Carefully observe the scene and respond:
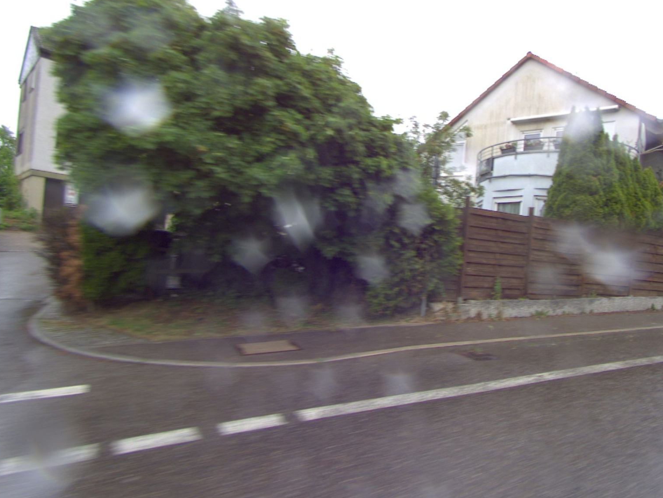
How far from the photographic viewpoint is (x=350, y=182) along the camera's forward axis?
21.5 feet

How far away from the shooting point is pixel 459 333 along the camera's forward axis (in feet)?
26.0

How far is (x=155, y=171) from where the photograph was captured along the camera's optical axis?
5.62m

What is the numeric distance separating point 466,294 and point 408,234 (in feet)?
6.68

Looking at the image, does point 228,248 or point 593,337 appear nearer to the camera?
point 228,248

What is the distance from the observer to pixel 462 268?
8.53m

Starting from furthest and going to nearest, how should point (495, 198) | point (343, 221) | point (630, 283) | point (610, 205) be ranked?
point (495, 198), point (630, 283), point (610, 205), point (343, 221)

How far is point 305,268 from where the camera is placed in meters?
8.29

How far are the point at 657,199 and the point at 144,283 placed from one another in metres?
12.3

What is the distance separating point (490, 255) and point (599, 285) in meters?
3.86

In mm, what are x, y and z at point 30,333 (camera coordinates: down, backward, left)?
(1131, -6266, 4174)

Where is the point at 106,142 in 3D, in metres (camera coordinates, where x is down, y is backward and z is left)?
(-1.34, -5.83, 2.93)

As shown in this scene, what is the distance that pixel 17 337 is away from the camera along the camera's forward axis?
244 inches

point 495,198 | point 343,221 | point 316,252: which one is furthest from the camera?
point 495,198

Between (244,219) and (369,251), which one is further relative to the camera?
(369,251)

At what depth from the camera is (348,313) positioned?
798 centimetres

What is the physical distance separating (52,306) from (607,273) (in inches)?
480

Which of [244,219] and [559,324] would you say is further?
[559,324]

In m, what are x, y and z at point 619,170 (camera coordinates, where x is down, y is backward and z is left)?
(-1.93, -10.48, -7.32)

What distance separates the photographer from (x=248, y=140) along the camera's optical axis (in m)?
5.96

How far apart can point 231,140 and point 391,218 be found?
317 centimetres

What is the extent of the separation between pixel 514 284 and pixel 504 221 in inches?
52.9

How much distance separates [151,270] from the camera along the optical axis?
794cm
